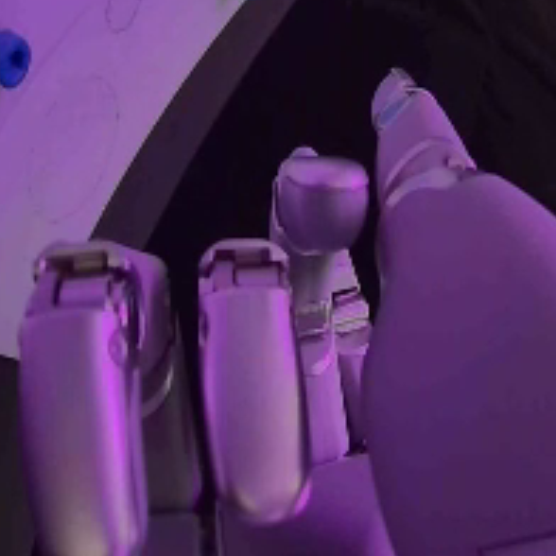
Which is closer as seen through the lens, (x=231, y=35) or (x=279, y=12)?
(x=231, y=35)

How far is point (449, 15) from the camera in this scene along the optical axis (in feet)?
2.31

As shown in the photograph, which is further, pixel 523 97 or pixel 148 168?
pixel 523 97

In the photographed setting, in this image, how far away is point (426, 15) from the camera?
0.69 m

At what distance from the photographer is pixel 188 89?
28.0cm

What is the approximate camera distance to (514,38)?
2.407 feet

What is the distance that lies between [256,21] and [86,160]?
0.21 meters

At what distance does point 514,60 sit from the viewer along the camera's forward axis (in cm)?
71.7

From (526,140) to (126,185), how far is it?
77.5 cm

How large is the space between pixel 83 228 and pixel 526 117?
0.85 metres

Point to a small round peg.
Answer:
[9,58]

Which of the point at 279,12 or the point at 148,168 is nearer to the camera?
the point at 148,168

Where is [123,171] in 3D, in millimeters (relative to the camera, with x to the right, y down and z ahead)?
(-102, -51, 241)

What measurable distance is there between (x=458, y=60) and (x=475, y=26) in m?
0.13

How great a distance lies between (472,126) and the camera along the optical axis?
649 millimetres

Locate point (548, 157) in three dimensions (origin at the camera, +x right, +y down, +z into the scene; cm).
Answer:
(58.9, -21.2, 67.4)

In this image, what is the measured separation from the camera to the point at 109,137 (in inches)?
8.30

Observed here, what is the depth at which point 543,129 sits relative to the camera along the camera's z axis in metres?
0.69
